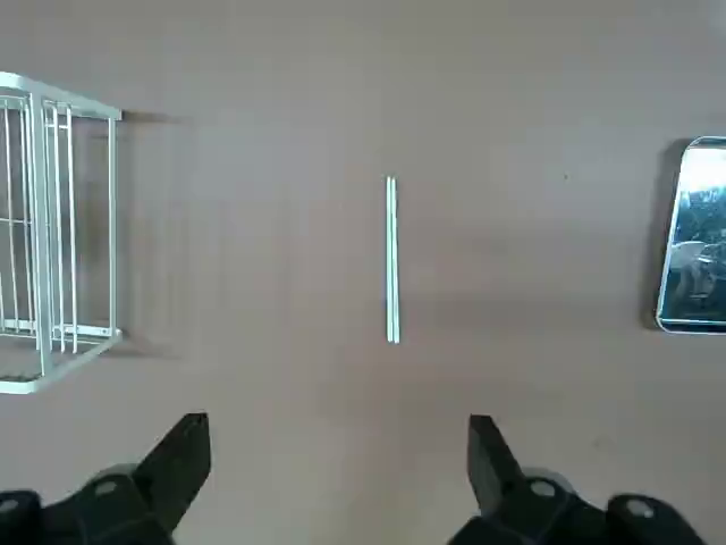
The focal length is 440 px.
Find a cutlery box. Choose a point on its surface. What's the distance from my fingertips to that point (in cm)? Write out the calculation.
Where the fingertips would meet: pixel (341, 421), depth ≈ 15.6 cm
Cutlery box: pixel (694, 239), depth ≈ 59.5 cm
Forward = object depth − fingertip depth = 59.5 − 15.6 = 43.9 cm
Right of the fingertips ≈ 45.9 cm
Down from the fingertips ≈ -10.5 cm
Total distance = √(forward² + right² + down²) = √(43.9² + 45.9² + (-10.5)²) = 64.4 cm
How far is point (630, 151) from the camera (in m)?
0.58
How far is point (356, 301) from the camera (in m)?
0.62
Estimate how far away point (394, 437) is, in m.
0.65
